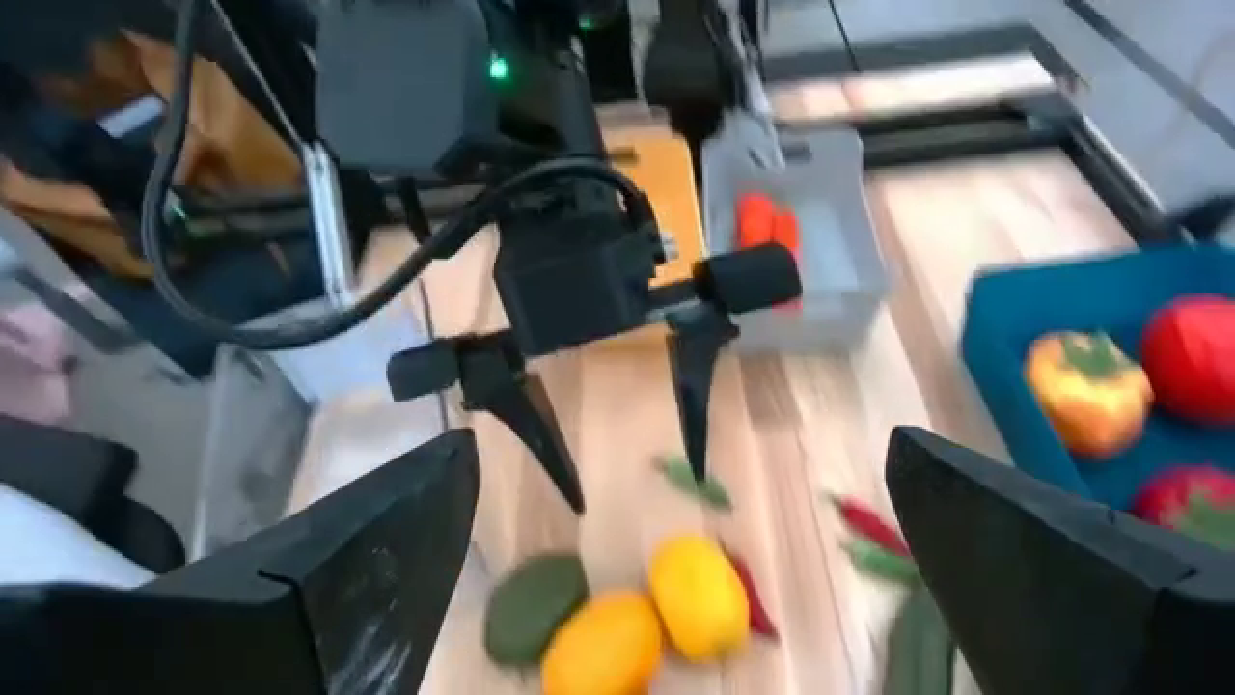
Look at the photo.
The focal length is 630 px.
Comparing the red pepper located at 863,522 and the orange fruit located at 603,657, the smaller distance from the camera belongs to the orange fruit.
Lengthwise, the green fruit located at 537,597 comes in at around 73 mm.
Along the camera's viewing axis, the green fruit located at 537,597 is 379 mm out.
The breadth of the green fruit located at 537,597 is about 44 mm.
